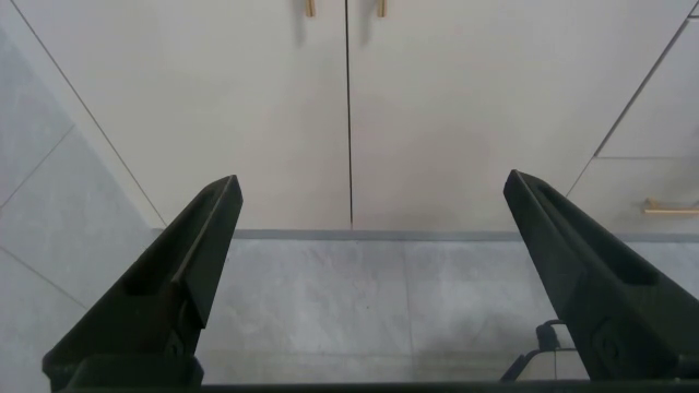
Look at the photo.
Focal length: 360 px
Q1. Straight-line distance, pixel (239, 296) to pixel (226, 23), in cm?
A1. approx. 50.7 centimetres

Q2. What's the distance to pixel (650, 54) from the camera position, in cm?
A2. approx. 45.1 centimetres

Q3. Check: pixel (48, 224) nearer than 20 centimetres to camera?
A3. nope

